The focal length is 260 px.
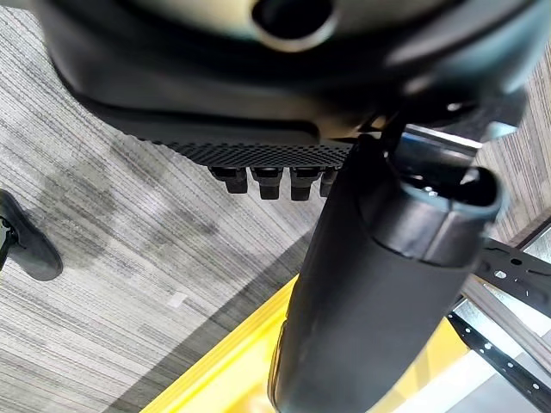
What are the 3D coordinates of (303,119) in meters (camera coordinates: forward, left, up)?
(0.050, -0.003, 0.019)

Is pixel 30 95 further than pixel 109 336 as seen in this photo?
No

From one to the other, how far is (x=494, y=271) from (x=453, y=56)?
292 mm

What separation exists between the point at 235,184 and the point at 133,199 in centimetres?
38.0

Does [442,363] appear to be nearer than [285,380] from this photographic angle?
No

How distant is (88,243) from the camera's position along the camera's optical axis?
472mm

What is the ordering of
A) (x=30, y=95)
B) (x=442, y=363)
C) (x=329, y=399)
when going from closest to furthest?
(x=329, y=399) < (x=30, y=95) < (x=442, y=363)

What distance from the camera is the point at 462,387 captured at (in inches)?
25.31

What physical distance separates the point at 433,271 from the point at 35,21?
56.5cm

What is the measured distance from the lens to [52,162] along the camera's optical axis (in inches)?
16.38

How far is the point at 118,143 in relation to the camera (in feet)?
1.395

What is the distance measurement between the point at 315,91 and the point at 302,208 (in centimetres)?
48.8

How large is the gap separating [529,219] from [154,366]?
3.202 ft

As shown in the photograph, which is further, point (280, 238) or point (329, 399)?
point (280, 238)

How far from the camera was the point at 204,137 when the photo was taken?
59mm

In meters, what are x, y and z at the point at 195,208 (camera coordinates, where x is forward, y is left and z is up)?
(0.488, 0.174, 0.014)

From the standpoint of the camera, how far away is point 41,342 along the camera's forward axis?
51.4 cm

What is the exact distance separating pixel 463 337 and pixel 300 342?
0.643 m

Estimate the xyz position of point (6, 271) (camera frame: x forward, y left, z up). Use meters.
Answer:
(0.459, 0.508, -0.100)

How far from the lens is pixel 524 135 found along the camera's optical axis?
1.843 feet

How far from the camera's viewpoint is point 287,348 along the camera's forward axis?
6.7 centimetres

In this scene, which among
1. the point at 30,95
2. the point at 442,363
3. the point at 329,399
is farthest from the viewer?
the point at 442,363

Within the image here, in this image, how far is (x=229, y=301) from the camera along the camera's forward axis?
0.574 metres
